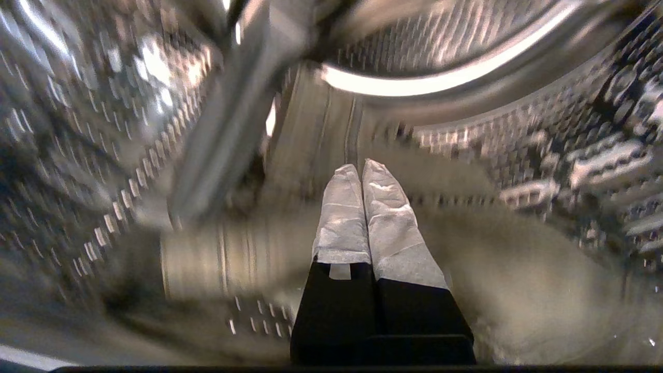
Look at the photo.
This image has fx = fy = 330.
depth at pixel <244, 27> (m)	0.421
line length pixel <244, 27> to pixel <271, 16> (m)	0.037
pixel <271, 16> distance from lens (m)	0.426
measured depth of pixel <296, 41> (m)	0.450
